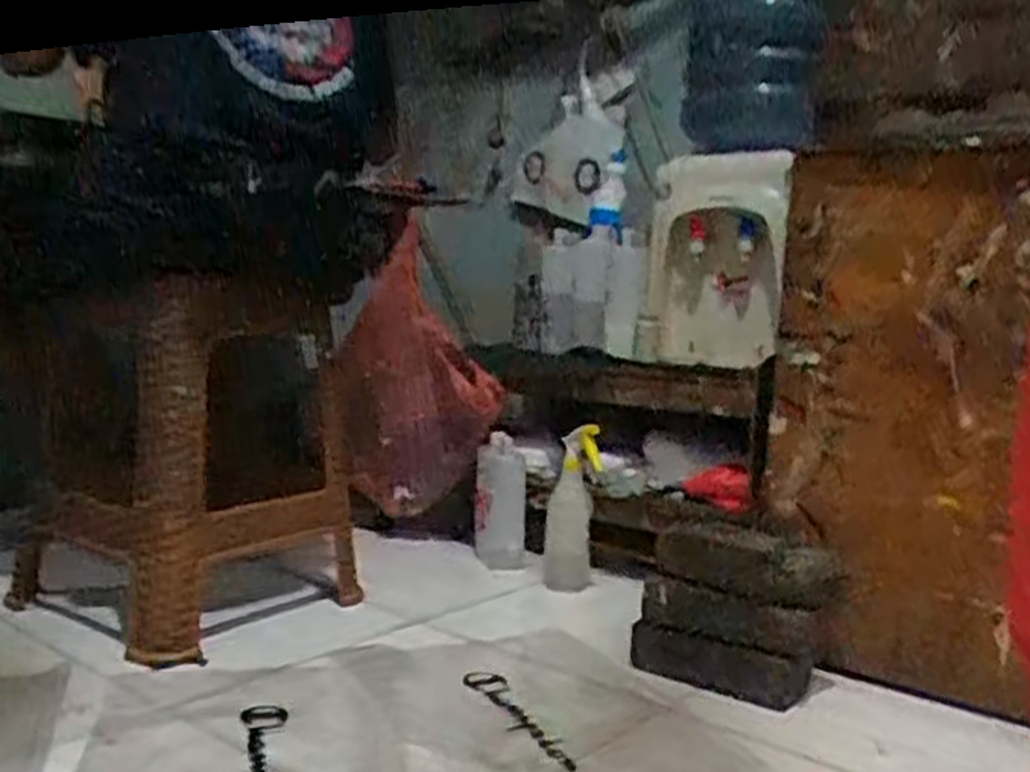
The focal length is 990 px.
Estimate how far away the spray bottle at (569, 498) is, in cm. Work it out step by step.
Endpoints: (581, 425), (563, 592)
Physical size ~ 25.1 cm
Size in the image = sqrt((581 - 563)**2 + (592 - 425)**2) = 168 px
Depth = focal length * physical size / size in the image = 990 * 25.1 / 168 = 147.9 cm
